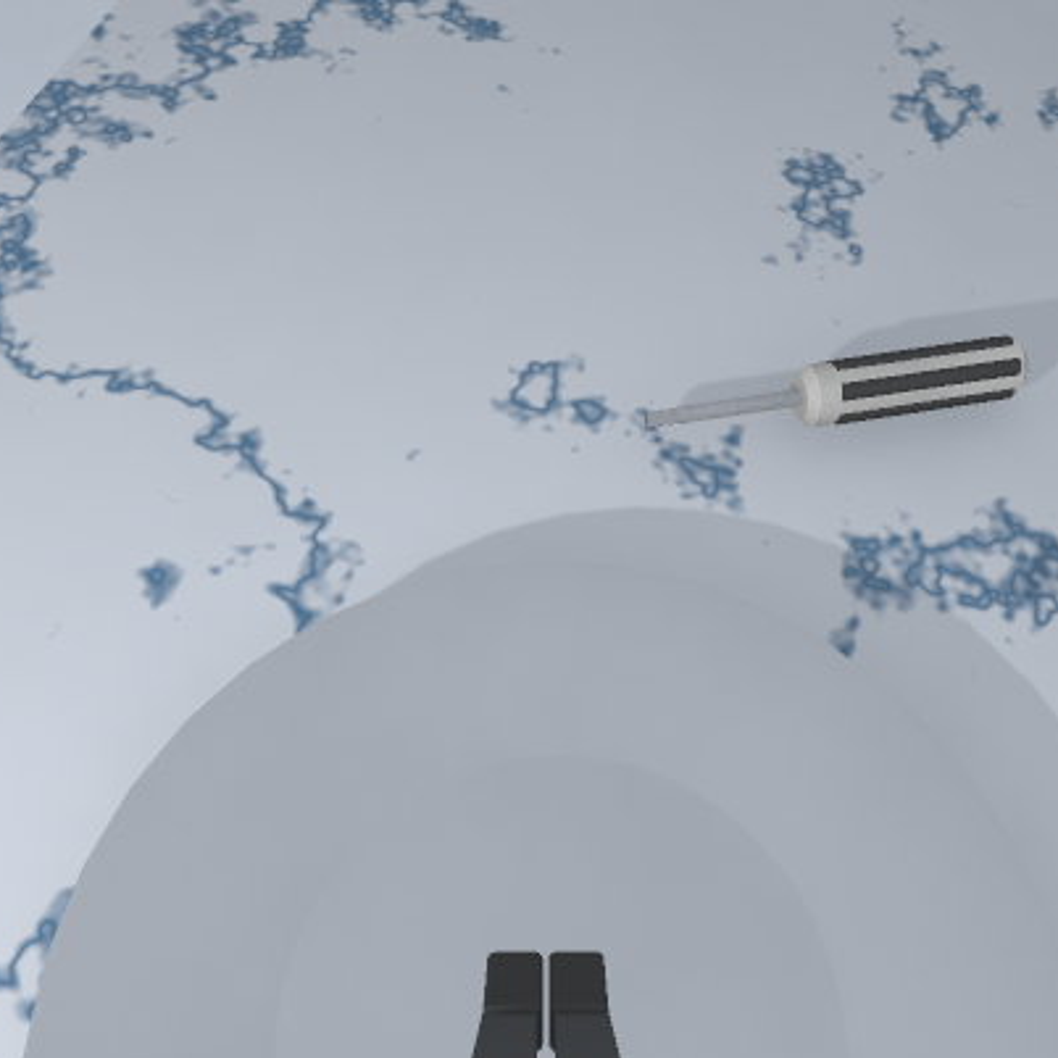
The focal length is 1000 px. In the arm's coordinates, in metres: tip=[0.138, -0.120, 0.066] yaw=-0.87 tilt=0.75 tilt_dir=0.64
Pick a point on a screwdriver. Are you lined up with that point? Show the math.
Screwdriver: at (880, 385)
Where the gripper would land if lowered straight down: (529, 1010)
Offset right in the image ≈ 0.106 m
Offset up in the image ≈ 0.177 m
Image right, in the arm's axes = (cos(yaw), sin(yaw)) = (cos(-0.87), sin(-0.87)) = (0.645, -0.764)
Image up, in the arm's axes = (-sin(yaw), cos(yaw)) = (0.764, 0.645)
Move = offset right × image right + offset up × image up = 0.106 × (0.645, -0.764) + 0.177 × (0.764, 0.645) = (0.204, 0.033) m
Goal = tip + move = (0.138, -0.120) + (0.204, 0.033) = (0.342, -0.087) m
Length of the move = √(0.204² + 0.033²) = 0.207 m
Lined up (within 0.02 m)? 0.207 ≥ 0.02, so no
